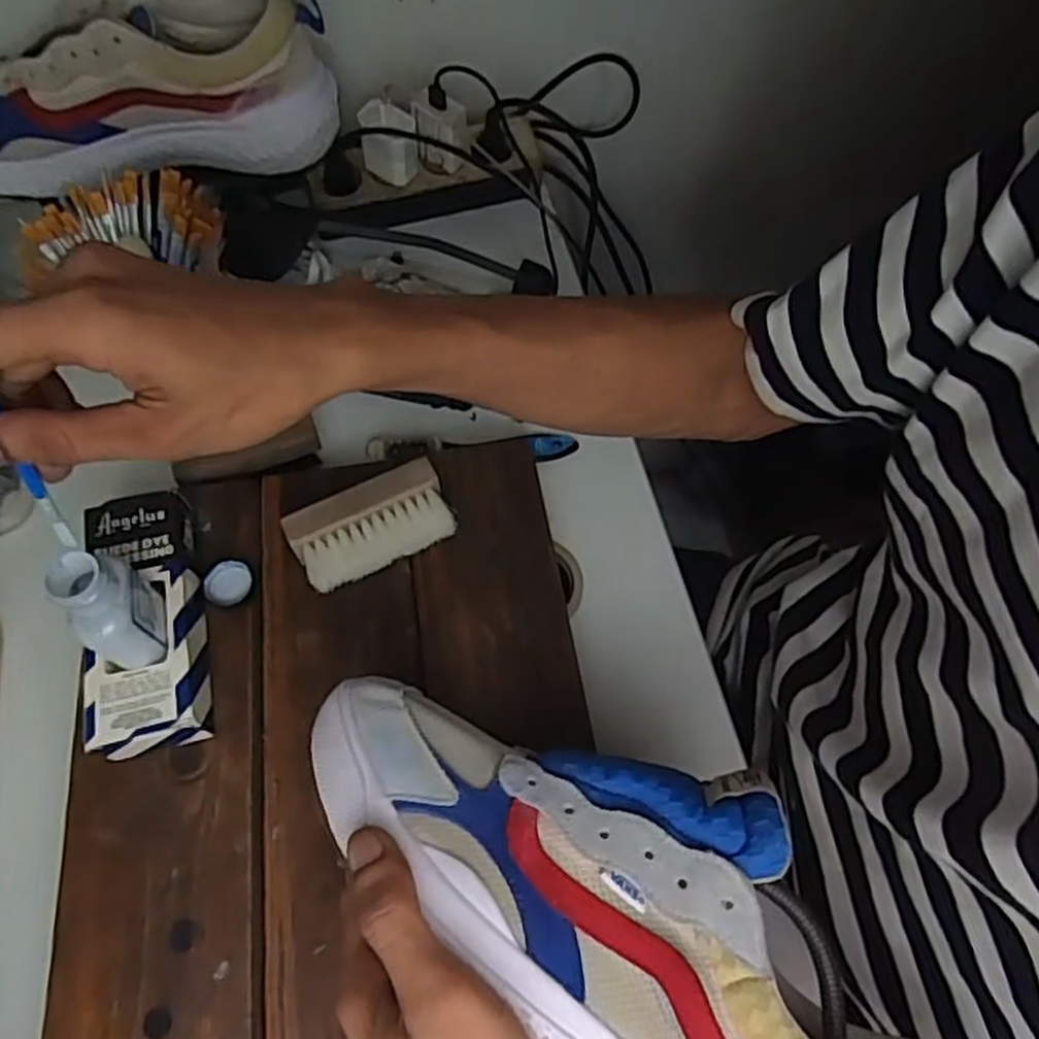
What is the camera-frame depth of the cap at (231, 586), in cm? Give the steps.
Opposite edges: (203, 583), (254, 583)
Real size across the view ≈ 3.0 cm
Apparent size = 254 - 203 = 51 px
Focal length ≈ 750 px
Depth = focal length * real size / apparent size = 750 * 3.0 / 51 = 44.1 cm
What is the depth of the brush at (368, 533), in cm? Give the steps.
Opposite edges: (297, 559), (441, 495)
Real size across the view ≈ 9.5 cm
Apparent size = sqrt((441 - 297)^2 + (559 - 495)^2) = 158 px
Depth = focal length * real size / apparent size = 750 * 9.5 / 158 = 45.1 cm
